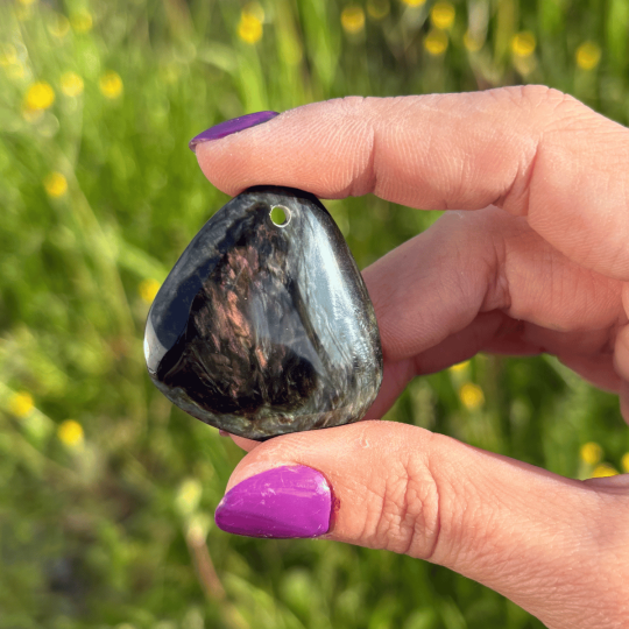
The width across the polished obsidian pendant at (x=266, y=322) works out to 1.4 in.
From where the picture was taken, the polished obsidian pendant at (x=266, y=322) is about 5.6 in away.
